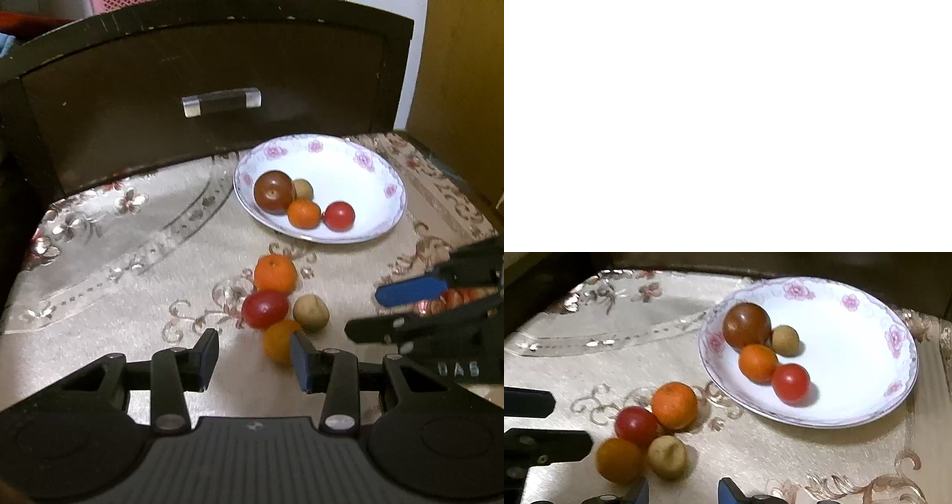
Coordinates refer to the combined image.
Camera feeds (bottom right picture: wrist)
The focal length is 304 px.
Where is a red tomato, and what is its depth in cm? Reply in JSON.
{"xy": [636, 426], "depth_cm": 21.0}
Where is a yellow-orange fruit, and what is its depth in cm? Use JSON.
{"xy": [618, 460], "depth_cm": 19.2}
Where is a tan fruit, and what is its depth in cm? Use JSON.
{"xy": [667, 456], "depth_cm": 19.6}
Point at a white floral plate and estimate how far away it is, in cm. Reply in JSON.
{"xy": [862, 351], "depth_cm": 22.9}
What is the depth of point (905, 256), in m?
0.21
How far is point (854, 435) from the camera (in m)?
0.19
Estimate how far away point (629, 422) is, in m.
0.21
